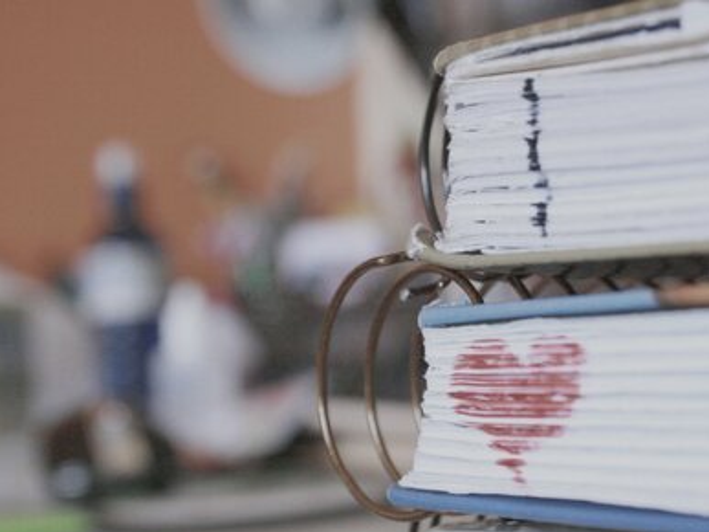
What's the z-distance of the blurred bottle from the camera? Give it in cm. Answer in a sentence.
Relative to the camera, the blurred bottle sits at a depth of 112 cm.
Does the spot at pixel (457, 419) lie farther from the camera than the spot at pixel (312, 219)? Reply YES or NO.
NO
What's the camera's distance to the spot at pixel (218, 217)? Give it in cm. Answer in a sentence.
The range from the camera to the spot at pixel (218, 217) is 129 cm.
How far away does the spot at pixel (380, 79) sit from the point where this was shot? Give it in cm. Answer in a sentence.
The estimated depth of the spot at pixel (380, 79) from the camera is 131 cm.
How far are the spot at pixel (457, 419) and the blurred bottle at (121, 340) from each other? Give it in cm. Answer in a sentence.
A string stretched from the spot at pixel (457, 419) to the blurred bottle at (121, 340) would measure 65 cm.
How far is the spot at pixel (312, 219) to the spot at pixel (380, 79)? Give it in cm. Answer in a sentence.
The 3D distance between the spot at pixel (312, 219) and the spot at pixel (380, 79) comes to 12 cm.
